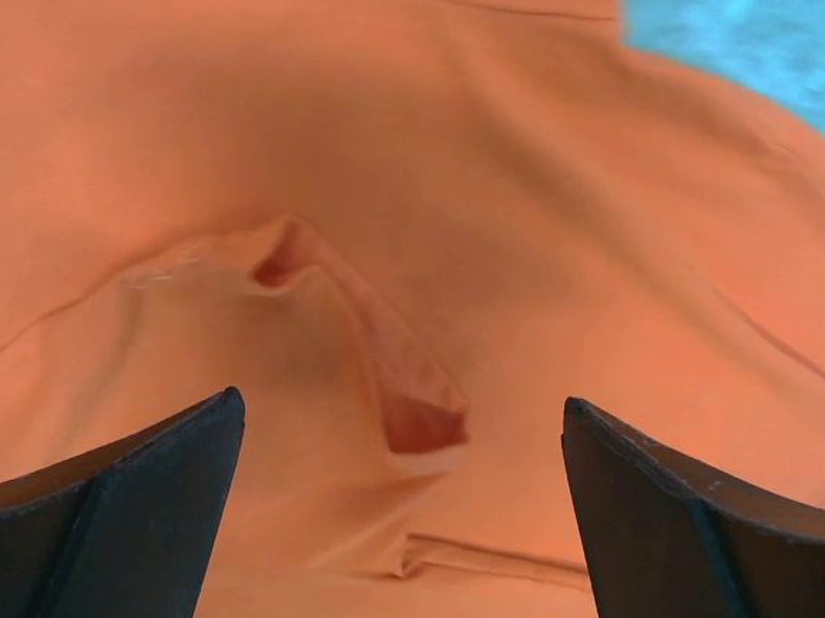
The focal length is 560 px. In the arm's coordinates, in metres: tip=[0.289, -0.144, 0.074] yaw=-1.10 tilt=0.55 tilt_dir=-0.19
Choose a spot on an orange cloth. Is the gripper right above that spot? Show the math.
Orange cloth: pixel (416, 220)
Where the gripper would land: (346, 319)
Error right in the image ≈ 0.027 m
Error up in the image ≈ 0.035 m
Image right, in the arm's axes = (cos(yaw), sin(yaw)) = (cos(-1.10), sin(-1.10)) = (0.454, -0.891)
Image up, in the arm's axes = (-sin(yaw), cos(yaw)) = (0.891, 0.454)
Move = error right · image right + error up · image up = 0.027 · (0.454, -0.891) + 0.035 · (0.891, 0.454) = (0.043, -0.008) m
New position = tip + move = (0.289, -0.144) + (0.043, -0.008) = (0.332, -0.152) m
Distance to move = √(0.043² + (-0.008)²) = 0.044 m
Lined up (within 0.02 m)? 0.044 ≥ 0.02, so no
